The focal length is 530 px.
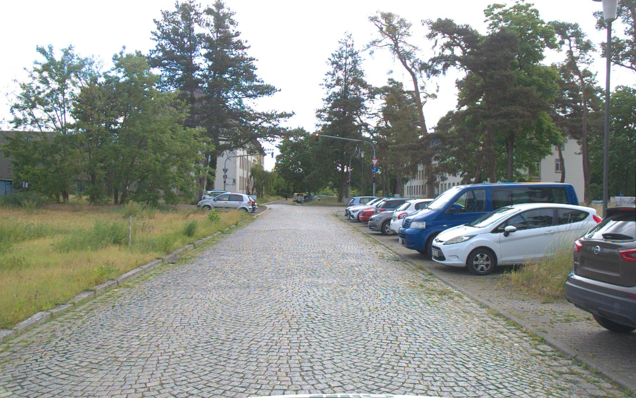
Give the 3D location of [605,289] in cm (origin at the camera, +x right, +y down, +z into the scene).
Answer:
(305, 96, 578)

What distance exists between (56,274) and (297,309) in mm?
4812

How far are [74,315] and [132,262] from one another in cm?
406

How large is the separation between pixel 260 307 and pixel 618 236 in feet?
14.4

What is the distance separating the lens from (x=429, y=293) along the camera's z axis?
9.07 metres

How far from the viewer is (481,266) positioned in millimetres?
11498

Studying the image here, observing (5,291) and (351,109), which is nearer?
(5,291)

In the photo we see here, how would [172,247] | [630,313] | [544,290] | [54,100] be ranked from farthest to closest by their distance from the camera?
[54,100] → [172,247] → [544,290] → [630,313]

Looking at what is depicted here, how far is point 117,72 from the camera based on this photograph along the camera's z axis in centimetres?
3504

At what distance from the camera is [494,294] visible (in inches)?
359

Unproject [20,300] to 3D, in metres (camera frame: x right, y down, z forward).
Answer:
(-3.97, 1.31, 7.00)

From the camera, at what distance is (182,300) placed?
7.79 metres

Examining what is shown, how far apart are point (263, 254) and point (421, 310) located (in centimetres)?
694

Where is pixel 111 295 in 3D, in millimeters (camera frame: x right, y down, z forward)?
(-3328, 1484, 8417)

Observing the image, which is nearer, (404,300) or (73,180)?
(404,300)

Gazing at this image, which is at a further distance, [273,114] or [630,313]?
[273,114]

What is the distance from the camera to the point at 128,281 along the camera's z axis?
9.72 m

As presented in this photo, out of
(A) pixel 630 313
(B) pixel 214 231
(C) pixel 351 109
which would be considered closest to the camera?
(A) pixel 630 313

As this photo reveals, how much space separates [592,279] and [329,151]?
236 ft

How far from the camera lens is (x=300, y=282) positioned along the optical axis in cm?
951

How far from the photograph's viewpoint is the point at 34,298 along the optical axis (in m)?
7.15

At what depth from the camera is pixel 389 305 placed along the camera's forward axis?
25.0 feet

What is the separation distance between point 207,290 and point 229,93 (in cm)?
4515
